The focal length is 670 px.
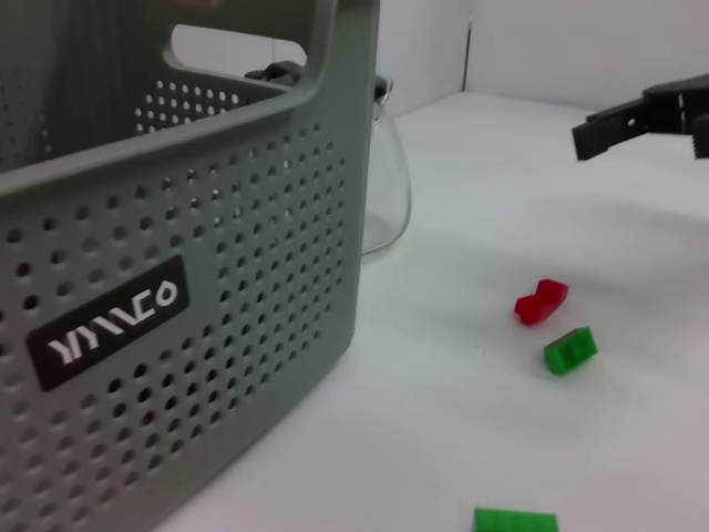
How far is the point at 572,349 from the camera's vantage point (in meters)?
0.374

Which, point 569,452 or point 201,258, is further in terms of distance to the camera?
point 569,452

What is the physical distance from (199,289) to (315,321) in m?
0.090

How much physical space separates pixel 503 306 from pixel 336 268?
15.2 centimetres

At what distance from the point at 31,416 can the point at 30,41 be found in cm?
29.9

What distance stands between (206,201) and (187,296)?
35mm

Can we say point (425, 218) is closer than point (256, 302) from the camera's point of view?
No

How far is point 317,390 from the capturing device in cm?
35.5

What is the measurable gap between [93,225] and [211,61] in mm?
411

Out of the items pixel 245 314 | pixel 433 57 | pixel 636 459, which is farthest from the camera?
pixel 433 57

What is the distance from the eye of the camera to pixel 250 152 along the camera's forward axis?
0.249 m

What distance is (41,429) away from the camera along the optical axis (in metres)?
0.206

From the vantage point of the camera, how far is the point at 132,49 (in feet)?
1.413

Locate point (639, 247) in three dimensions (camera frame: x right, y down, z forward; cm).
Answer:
(22.1, -1.7, 51.5)

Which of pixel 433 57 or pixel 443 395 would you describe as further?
pixel 433 57

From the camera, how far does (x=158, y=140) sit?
0.664 feet

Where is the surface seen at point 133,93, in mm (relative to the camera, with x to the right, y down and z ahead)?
(-140, -115, 443)

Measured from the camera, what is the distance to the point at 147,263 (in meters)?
0.220

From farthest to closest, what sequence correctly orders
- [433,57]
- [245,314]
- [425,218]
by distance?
[433,57] → [425,218] → [245,314]

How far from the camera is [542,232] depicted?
1.763 feet

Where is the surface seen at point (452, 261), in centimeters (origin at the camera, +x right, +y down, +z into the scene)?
(7.6, -0.7, 49.1)

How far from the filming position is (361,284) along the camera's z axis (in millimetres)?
457

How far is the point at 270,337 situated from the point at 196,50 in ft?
1.164
